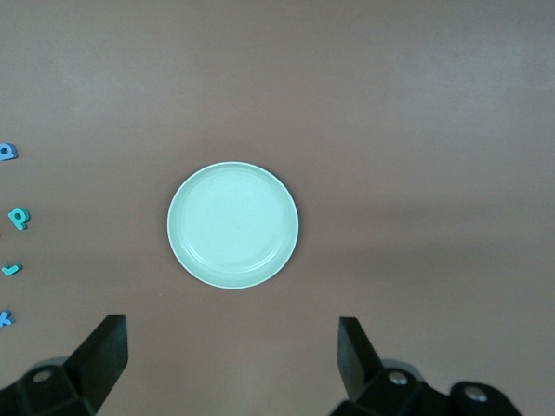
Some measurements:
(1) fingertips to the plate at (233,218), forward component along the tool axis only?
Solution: about 39.8 centimeters
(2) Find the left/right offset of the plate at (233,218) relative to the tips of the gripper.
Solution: left by 2.6 centimeters
